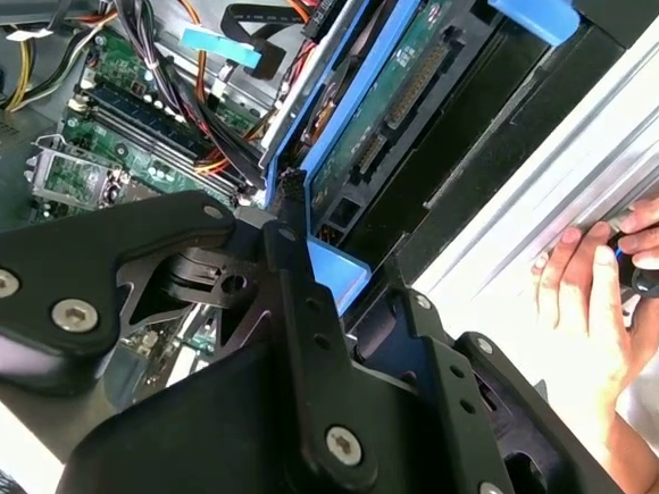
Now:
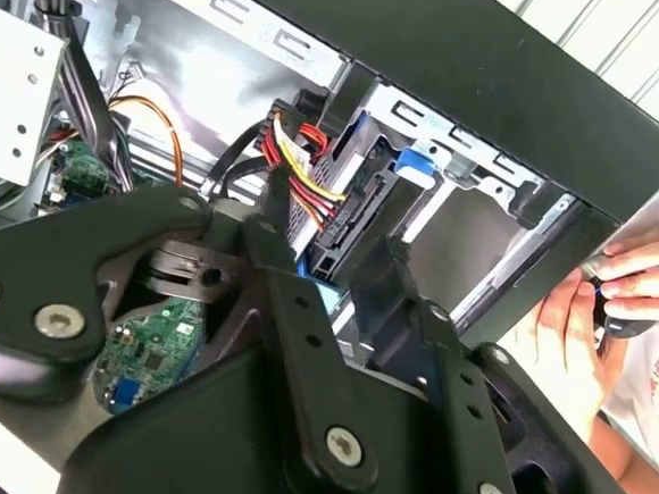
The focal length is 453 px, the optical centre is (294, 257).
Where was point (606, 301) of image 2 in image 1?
[631, 257]
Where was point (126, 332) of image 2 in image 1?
hidden
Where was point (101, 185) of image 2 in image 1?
[129, 83]
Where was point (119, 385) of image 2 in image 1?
hidden
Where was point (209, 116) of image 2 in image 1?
hidden
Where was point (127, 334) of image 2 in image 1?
hidden
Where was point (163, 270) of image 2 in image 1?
moved
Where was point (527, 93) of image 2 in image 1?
out of view
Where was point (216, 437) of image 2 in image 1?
on the gripper
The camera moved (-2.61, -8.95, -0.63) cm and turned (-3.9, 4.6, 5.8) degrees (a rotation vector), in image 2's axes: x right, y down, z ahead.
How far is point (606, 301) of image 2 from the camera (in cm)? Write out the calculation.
In image 1: (631, 257)
Lens distortion: small
Corrected for the turn = (631, 257) rotated by (3.9, -4.6, -5.8) degrees = (576, 196)
Parallax in y = 196 - 301 = -105 px
Pixels from centre = 196 - 257 = -61 px
Depth = (focal length × move down - pixels from centre × move ahead) / parallax = (453 × (-8.95) - (-61) × (-0.63)) / (-105) = (-4054.35 - 38.43) / (-105) = -4092.78 / (-105) = 39.0 cm
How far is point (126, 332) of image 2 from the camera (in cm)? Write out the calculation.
In image 1: hidden, so can't triangulate
Depth ≈ 40.7 cm
